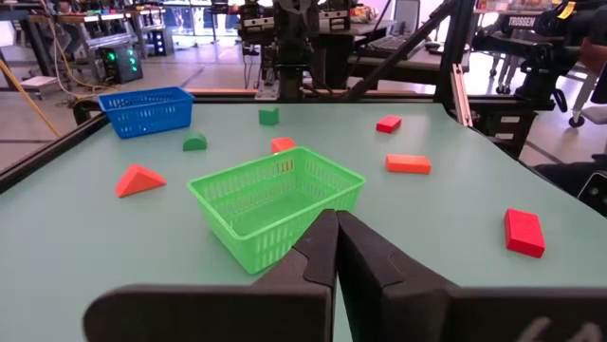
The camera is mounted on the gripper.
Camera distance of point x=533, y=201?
Around 38.2 centimetres

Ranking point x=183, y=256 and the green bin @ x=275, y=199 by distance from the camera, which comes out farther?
The green bin @ x=275, y=199

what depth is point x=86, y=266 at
Around 27.6 centimetres

